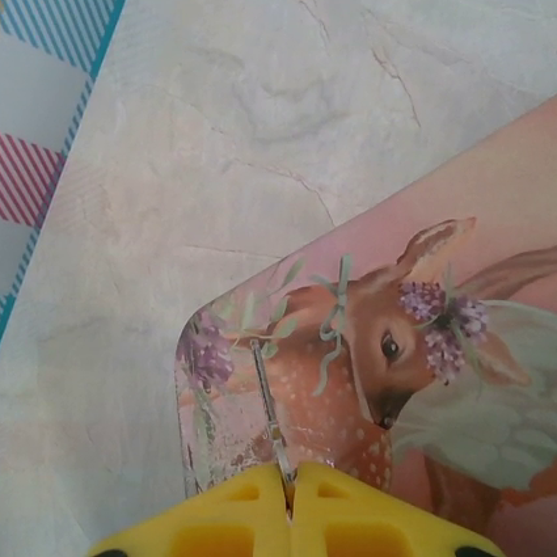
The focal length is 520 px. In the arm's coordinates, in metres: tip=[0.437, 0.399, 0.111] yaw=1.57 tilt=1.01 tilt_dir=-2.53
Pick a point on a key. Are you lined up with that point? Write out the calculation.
Key: at (271, 409)
Going straight down, the gripper lands at: (318, 491)
Error right in the image ≈ -0.012 m
Error up in the image ≈ 0.016 m
Image right, in the arm's axes = (cos(yaw), sin(yaw)) = (cos(1.57), sin(1.57)) = (0.001, 1.000)
Image up, in the arm's axes = (-sin(yaw), cos(yaw)) = (-1.000, 0.001)
Move = error right · image right + error up · image up = -0.012 · (0.001, 1.000) + 0.016 · (-1.000, 0.001) = (-0.016, -0.012) m
Goal = tip + move = (0.437, 0.399) + (-0.016, -0.012) = (0.421, 0.387) m
Length of the move = √((-0.016)² + (-0.012)²) = 0.02000 m
Lined up (within 0.02 m)? 0.02000 ≥ 0.02, so no
